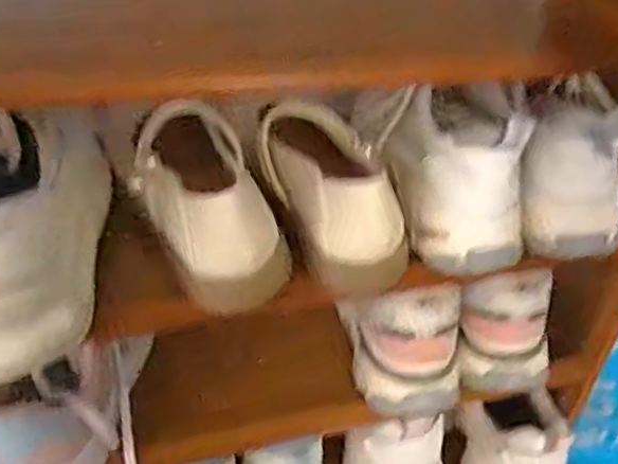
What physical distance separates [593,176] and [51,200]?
0.356 meters

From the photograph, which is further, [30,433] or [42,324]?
[30,433]

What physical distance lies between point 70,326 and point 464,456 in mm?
466

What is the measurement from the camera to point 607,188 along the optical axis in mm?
478

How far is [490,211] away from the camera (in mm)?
456

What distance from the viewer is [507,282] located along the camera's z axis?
545 millimetres

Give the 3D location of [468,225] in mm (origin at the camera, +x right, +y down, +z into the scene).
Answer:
(108, -5, 460)

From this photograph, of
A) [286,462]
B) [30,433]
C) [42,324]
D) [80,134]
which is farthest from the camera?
[286,462]

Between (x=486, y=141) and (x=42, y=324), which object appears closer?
(x=42, y=324)

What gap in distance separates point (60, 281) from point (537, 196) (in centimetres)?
31.9

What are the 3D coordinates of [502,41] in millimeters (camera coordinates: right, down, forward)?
(158, -156, 554)

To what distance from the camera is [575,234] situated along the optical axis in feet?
1.576

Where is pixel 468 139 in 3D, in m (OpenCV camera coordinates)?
(0.106, -0.062, 0.453)

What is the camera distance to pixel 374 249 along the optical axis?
44.0cm

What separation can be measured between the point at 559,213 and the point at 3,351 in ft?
1.197

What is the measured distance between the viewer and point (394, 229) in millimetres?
457

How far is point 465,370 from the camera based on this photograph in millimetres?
584

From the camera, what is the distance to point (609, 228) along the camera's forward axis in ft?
1.570

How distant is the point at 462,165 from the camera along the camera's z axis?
0.452 metres

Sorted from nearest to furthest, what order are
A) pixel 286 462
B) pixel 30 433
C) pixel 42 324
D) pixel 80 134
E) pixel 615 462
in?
pixel 42 324
pixel 30 433
pixel 80 134
pixel 286 462
pixel 615 462

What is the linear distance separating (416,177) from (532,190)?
0.276 feet

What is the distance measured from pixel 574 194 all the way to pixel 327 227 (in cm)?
18.1

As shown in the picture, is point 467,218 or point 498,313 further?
point 498,313
